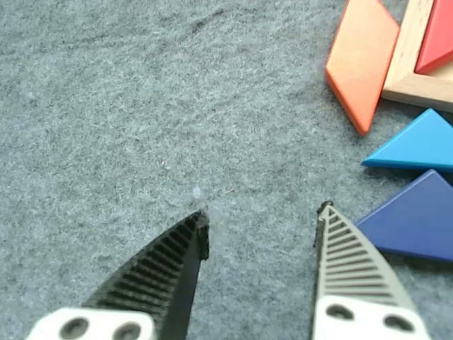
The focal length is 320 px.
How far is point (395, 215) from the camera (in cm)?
12.4
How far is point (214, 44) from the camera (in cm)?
17.2
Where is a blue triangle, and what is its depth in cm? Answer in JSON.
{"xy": [422, 145], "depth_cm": 12.7}
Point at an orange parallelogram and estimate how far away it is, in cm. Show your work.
Pixel: (367, 33)
Opposite edges: (329, 55), (386, 72)
Apparent size = √((386 − 329)² + (72 − 55)²) = 59 px
Actual size ≈ 2.5 cm
Depth = focal length × actual size ÷ apparent size = 320 × 2.5 ÷ 59 = 13.6 cm
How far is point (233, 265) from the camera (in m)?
0.15
